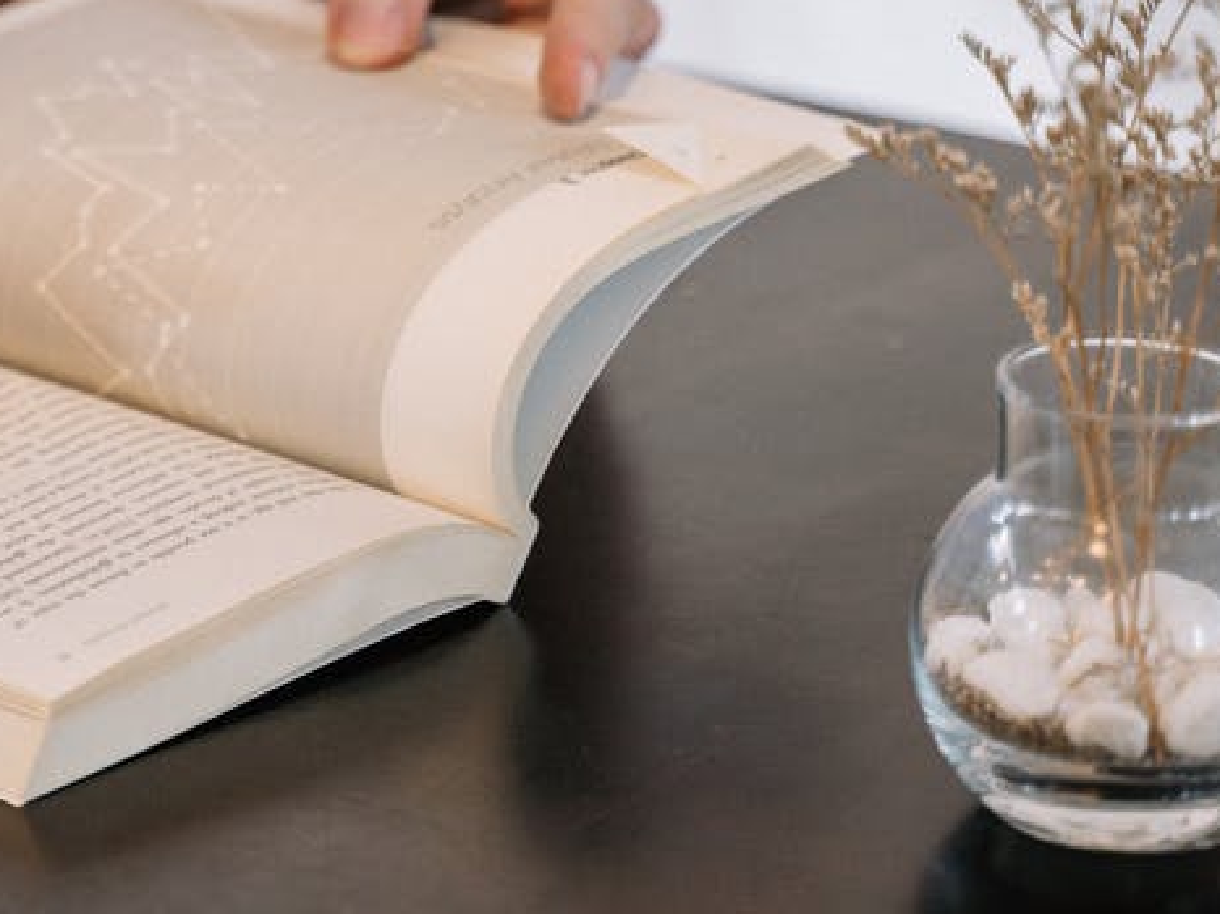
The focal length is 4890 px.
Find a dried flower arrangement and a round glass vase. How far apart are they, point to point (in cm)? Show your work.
Dried flower arrangement: at (1192, 187), depth ~ 74.1 cm
Round glass vase: at (1129, 603), depth ~ 74.1 cm
Difference across the image ~ 6.4 cm
Depth difference = 74.1 - 74.1 = 0.0 cm
Total distance = sqrt(difference across the image**2 + depth difference**2) = sqrt(6.4**2 + 0.0**2) = 6.4 cm
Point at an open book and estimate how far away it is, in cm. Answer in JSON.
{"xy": [134, 378], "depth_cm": 91.6}
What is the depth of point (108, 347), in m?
0.921
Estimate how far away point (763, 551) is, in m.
0.879
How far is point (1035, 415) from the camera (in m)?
0.746
